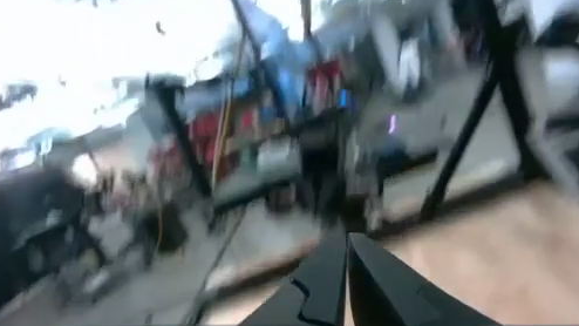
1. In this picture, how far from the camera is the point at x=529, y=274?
Approx. 531 mm.
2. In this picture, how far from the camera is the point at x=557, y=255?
Approx. 544 mm.
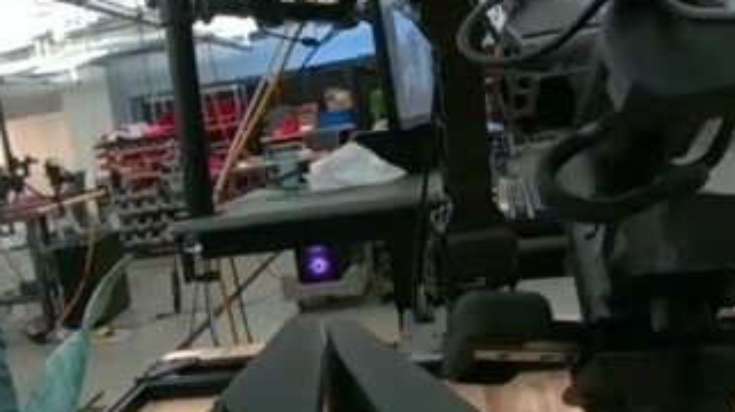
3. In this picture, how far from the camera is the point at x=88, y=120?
Approx. 4850 mm.
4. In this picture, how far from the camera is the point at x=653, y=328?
Approx. 340 mm.
